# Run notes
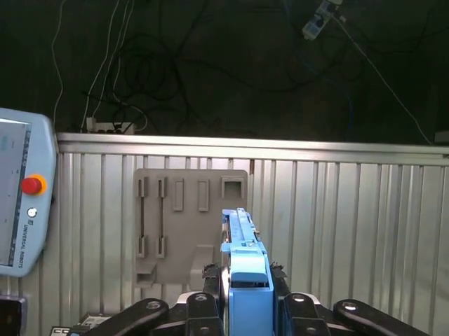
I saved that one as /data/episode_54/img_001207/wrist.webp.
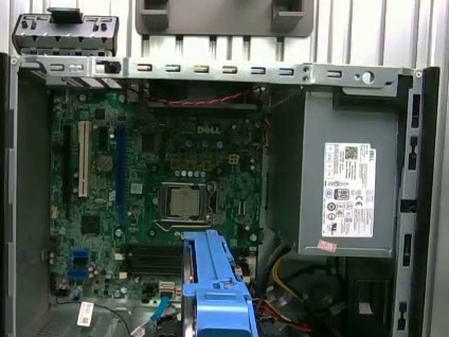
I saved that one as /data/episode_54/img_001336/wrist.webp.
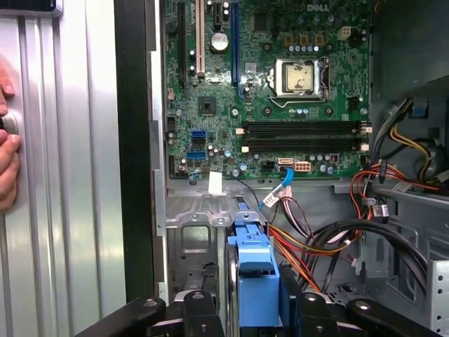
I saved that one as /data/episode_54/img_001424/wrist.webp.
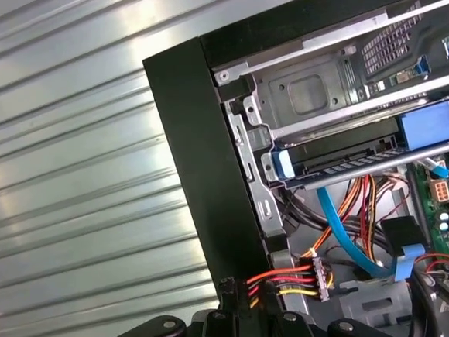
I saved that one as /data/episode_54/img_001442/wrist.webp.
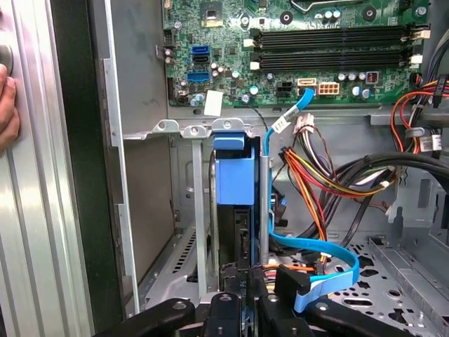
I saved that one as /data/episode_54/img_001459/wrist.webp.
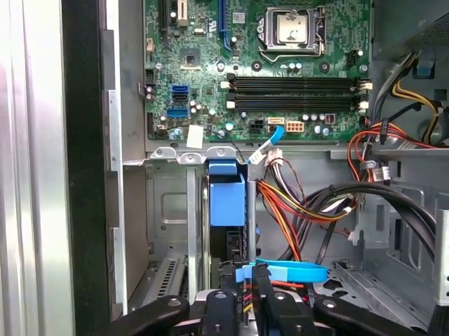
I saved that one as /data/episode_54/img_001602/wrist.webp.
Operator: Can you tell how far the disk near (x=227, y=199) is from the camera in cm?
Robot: Close to 17.0 cm.
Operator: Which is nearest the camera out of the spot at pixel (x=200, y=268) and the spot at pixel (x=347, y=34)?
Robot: The spot at pixel (x=200, y=268) is in front.
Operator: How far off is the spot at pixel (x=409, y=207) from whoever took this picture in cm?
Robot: The camera is 22.6 cm from the spot at pixel (x=409, y=207).
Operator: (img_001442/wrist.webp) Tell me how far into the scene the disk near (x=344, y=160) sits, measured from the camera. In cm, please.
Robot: That's 18.6 cm.
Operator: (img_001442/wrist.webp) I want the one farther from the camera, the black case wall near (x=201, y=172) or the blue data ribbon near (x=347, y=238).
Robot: The blue data ribbon.
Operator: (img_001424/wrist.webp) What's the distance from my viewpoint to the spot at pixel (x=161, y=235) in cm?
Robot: Depth: 18.9 cm.
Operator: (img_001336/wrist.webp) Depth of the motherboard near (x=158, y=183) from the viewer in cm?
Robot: Roughly 47.9 cm.
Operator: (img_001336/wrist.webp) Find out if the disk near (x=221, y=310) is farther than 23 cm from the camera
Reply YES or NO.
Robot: NO.
